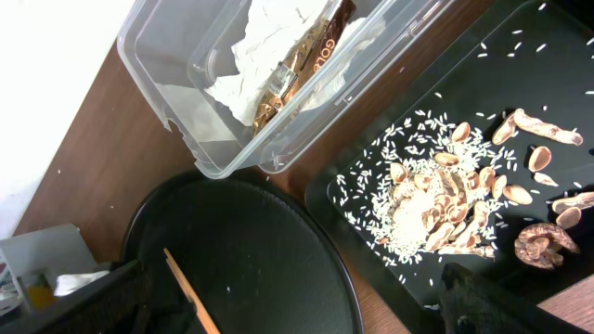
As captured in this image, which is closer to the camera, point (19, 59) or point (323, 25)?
point (323, 25)

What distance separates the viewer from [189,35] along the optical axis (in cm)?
34.5

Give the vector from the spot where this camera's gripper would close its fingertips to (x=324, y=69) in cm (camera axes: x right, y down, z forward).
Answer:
(2.1, -10.2, 11.5)

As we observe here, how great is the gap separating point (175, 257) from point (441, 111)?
0.375 m

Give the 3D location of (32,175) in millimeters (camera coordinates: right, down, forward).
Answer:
(-465, 17, 528)

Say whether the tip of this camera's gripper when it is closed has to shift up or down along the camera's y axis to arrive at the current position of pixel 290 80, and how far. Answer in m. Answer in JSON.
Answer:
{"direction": "up", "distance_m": 0.120}

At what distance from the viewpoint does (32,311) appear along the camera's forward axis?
1.312ft

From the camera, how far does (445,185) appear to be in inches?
10.63

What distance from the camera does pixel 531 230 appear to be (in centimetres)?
24.4

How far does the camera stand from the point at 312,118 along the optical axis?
319 millimetres

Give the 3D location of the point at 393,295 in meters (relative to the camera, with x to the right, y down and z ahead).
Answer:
(0.098, 0.128, 0.298)

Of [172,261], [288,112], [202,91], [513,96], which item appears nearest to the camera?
[288,112]

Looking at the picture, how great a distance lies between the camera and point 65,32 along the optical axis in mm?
396

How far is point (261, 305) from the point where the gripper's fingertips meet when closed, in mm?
301

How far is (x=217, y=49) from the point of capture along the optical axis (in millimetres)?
366

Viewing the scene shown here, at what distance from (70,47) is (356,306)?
1.627 feet

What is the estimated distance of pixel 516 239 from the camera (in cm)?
25.1

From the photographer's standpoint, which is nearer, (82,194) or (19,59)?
(19,59)

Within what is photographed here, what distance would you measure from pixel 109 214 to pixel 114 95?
18.8 centimetres

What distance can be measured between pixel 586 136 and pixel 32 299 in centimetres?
64.8

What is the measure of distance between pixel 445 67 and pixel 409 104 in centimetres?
4.3

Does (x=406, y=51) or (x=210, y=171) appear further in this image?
(x=406, y=51)

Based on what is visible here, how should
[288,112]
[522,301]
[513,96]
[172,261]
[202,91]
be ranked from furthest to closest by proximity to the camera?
[172,261], [202,91], [513,96], [288,112], [522,301]

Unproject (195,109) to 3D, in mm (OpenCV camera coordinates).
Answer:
(-105, -60, 318)

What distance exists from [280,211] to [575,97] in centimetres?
27.9

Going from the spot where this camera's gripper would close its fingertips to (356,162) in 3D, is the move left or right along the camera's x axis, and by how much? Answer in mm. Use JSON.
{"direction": "right", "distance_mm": 64}

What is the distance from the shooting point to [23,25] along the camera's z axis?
36.1 cm
